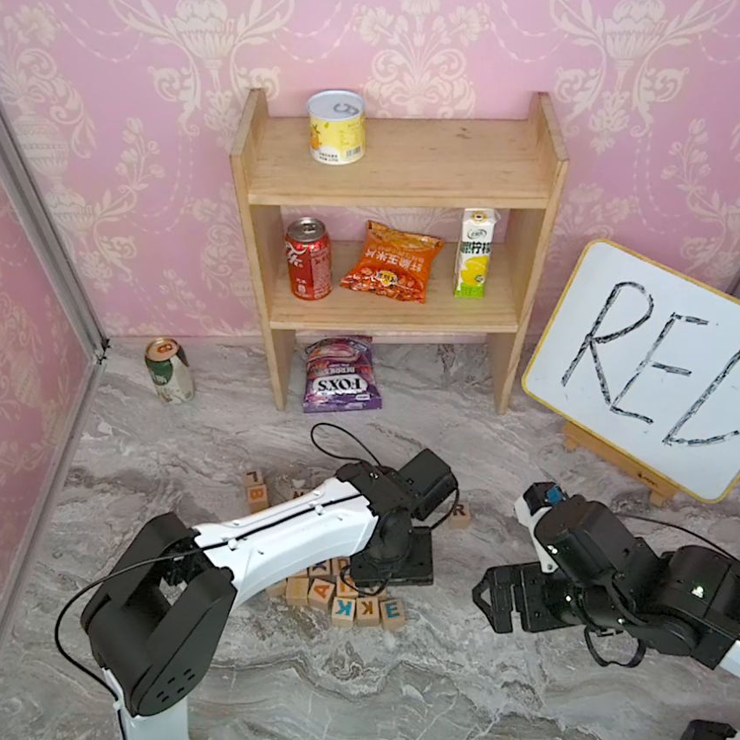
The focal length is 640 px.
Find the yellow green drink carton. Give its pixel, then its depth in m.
(478, 227), 0.895 m
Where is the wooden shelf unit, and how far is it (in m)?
(517, 165), 0.842 m
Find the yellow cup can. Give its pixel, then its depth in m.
(336, 117), 0.809 m
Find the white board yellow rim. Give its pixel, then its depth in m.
(670, 383), 0.937 m
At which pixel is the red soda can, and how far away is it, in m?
(308, 244), 0.912 m
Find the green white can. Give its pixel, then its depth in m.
(169, 367), 1.057 m
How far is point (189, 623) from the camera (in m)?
0.459
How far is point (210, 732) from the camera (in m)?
0.807
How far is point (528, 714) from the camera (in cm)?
81.7
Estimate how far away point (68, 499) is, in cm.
101.9
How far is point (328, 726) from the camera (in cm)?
81.0
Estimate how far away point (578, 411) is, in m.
1.025
